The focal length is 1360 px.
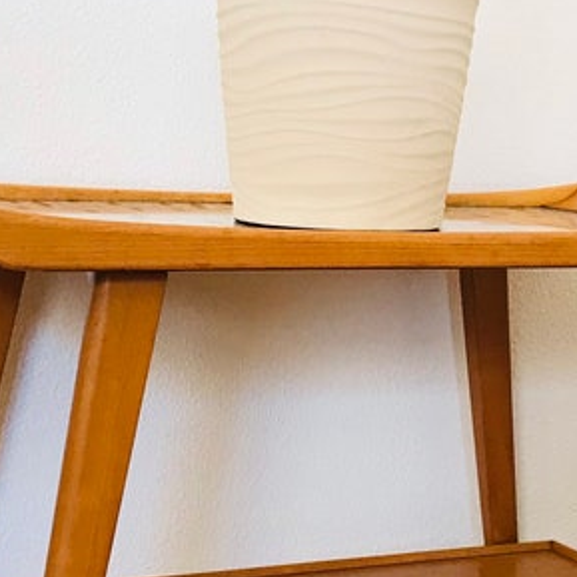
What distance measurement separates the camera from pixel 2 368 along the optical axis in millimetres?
998

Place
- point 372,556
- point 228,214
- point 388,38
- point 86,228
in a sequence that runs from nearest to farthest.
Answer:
point 86,228, point 388,38, point 228,214, point 372,556

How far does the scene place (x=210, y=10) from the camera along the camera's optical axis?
1.11m

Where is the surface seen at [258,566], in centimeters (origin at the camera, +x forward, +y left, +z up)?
(117, 3, -24)

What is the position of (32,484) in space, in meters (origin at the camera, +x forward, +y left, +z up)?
(1.09, 0.20, -0.16)

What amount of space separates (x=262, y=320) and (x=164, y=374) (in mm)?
98

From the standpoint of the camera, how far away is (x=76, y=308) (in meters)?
1.09

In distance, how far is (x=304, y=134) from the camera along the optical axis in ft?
2.77

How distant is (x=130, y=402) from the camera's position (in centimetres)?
76

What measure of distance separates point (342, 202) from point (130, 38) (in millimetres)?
329

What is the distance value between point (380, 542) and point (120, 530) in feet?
0.80

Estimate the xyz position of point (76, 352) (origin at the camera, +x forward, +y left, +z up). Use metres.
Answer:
(1.09, 0.17, -0.05)

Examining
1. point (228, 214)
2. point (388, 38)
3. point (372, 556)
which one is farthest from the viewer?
point (372, 556)

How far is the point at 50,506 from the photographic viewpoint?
1098mm

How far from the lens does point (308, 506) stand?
3.91 feet

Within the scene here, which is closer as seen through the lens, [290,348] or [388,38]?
[388,38]

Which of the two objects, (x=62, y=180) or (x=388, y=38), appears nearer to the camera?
(x=388, y=38)

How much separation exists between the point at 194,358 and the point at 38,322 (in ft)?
0.44

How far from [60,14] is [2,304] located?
25cm

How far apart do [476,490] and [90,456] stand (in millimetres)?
584

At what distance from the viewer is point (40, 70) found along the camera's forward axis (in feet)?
3.48

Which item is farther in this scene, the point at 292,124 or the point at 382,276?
the point at 382,276

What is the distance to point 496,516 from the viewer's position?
120 centimetres
